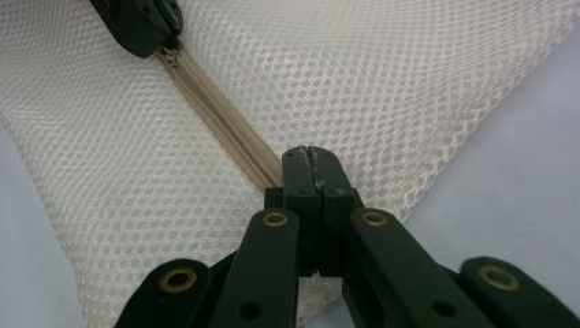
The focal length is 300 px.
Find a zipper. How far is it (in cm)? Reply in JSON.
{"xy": [252, 155], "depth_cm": 10.4}
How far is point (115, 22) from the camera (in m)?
0.12
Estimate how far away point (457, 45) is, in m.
0.14
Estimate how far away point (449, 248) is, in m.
0.10
